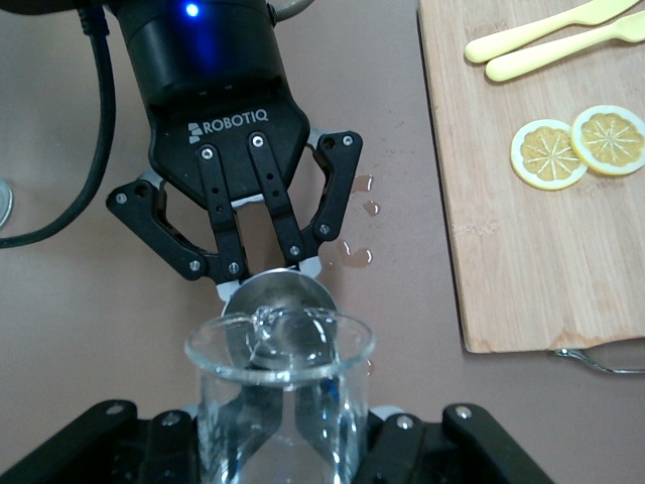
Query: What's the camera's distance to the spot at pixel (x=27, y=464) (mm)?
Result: I'd estimate 82 mm.
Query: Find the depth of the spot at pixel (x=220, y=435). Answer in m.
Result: 0.104 m or so.
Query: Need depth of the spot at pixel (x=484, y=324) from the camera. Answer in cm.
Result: 28.2 cm from the camera.
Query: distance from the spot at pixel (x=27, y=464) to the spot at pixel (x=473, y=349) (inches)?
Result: Just about 10.3 in.
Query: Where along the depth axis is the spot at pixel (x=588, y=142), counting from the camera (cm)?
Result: Somewhere near 29.7 cm.
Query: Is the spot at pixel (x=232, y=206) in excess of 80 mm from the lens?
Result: Yes
